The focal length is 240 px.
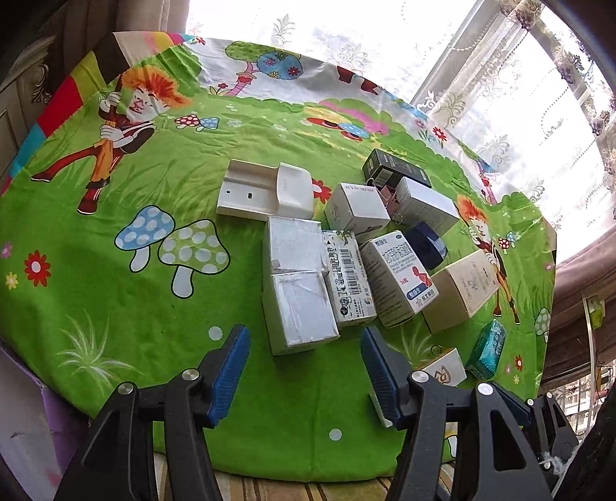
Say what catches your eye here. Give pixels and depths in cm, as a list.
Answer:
- green cartoon cloth [116,293]: 13.2 cm

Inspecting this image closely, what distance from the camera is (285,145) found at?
10.47 inches

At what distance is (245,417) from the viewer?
12.8 cm

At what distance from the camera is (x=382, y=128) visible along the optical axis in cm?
38.8

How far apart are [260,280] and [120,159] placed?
0.215 meters

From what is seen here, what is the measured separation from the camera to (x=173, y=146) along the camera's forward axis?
0.215 m

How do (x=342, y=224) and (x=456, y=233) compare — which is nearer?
(x=342, y=224)

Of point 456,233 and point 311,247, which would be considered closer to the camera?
point 311,247

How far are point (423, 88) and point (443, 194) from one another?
350mm

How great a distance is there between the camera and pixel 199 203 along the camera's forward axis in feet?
0.624

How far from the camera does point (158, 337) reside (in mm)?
132

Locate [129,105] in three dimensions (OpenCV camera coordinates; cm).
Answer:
(-23.6, -21.9, 19.9)

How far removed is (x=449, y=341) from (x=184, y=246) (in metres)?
0.266

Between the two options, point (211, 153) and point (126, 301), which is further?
point (211, 153)

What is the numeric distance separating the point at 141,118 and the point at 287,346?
0.338 m

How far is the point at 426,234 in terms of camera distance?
228 millimetres

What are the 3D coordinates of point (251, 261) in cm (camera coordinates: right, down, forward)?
(-4.0, -0.4, 18.0)

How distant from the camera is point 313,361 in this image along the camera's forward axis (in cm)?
16.1
